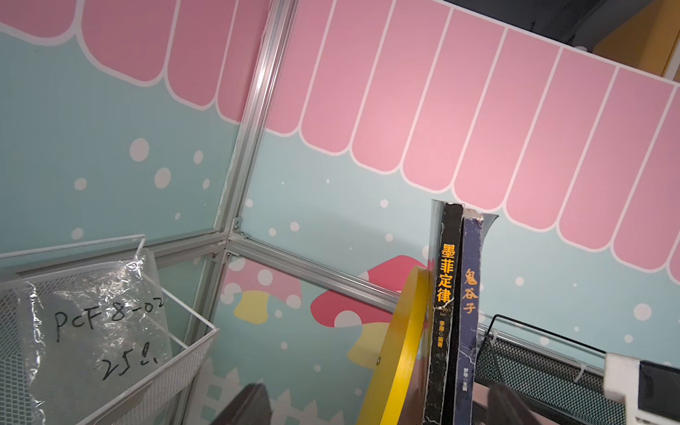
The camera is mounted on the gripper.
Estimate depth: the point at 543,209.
~0.552 m

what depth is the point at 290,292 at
~0.654 m

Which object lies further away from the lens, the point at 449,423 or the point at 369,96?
The point at 369,96

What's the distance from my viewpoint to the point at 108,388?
~0.321 m

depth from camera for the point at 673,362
~0.512 m

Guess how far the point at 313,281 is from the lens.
~0.623 m

